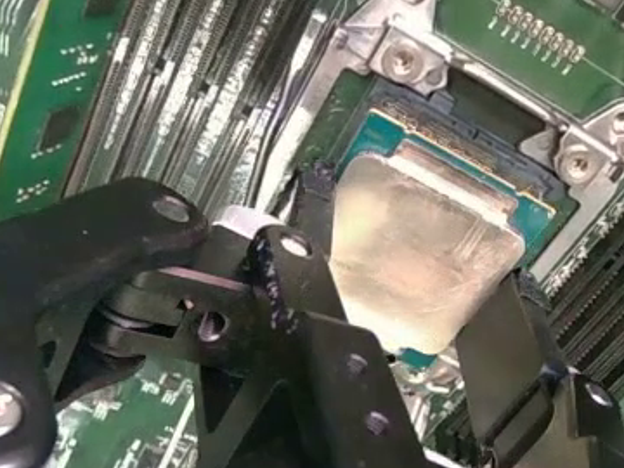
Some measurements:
> Give the depth of the cpu near [420, 247] relative to the camera.
1) 27.7 cm 2) 14.5 cm
2) 14.5 cm
> Could you figure out which of the spot at pixel [243, 312] and the spot at pixel [404, 371] is farther away?
1) the spot at pixel [243, 312] 2) the spot at pixel [404, 371]
2) the spot at pixel [404, 371]
> What's the difference between how far the spot at pixel [578, 273] is and how far the spot at pixel [576, 399] is from the camera?
1) 2.9 cm 2) 6.2 cm
2) 6.2 cm
> At what distance from the camera does the spot at pixel [354, 243] appear?
1) 7.3 cm 2) 14.6 cm
2) 14.6 cm
